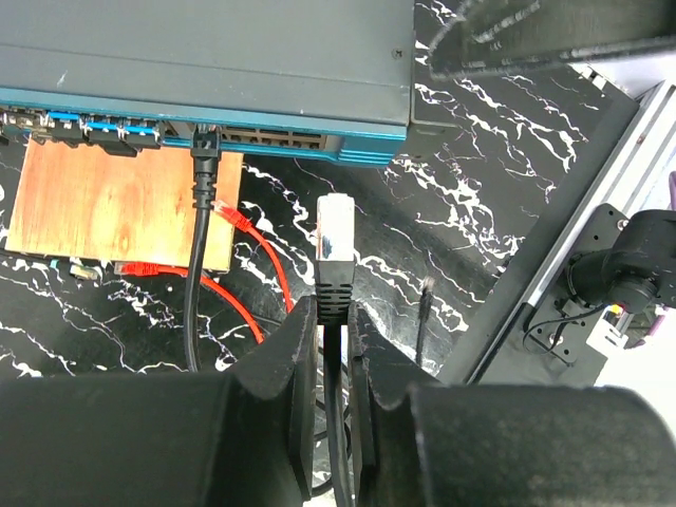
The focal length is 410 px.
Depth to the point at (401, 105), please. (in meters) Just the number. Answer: 0.166
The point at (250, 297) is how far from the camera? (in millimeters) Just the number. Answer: 447
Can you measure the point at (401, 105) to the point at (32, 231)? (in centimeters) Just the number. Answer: 42.7
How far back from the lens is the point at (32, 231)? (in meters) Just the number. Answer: 0.420
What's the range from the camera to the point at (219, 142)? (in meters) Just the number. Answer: 0.173
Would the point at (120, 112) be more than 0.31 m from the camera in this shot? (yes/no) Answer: No
